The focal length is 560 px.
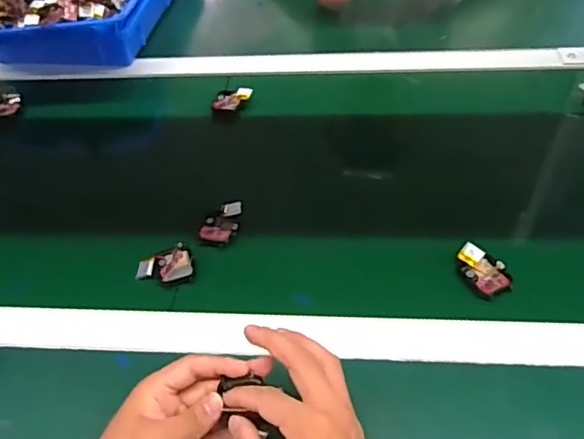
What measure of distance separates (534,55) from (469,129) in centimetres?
30.7

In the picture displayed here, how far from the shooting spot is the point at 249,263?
563 millimetres

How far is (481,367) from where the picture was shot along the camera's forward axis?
473mm

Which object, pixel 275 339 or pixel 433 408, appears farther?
pixel 433 408

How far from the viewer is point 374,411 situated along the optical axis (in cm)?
45.9

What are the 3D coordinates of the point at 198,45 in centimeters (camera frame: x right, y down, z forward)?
(-14.7, -27.3, 87.6)

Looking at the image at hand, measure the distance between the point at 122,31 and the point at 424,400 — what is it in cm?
58.8

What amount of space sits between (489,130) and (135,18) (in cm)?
66.4

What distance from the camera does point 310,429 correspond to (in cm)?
35.0

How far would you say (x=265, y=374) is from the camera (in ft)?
1.344

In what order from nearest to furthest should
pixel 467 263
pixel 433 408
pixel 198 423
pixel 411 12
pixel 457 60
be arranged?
pixel 198 423, pixel 433 408, pixel 467 263, pixel 457 60, pixel 411 12

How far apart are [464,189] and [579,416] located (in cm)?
71.7

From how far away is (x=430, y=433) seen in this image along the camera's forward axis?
44.8cm

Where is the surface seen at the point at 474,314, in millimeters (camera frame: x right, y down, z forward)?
(166, 86, 521)

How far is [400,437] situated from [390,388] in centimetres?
3.8

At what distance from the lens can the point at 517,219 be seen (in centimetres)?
109.8

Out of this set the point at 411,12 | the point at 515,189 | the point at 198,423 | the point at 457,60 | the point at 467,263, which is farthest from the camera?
the point at 515,189

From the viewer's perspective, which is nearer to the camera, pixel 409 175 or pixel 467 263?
pixel 467 263

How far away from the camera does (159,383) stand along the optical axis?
1.323 ft

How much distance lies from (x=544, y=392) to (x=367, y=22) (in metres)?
0.636

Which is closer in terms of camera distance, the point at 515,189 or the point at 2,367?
the point at 2,367

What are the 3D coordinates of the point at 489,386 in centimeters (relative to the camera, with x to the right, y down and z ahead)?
(15.9, 13.5, 46.4)

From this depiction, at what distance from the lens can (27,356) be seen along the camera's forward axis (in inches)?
19.13
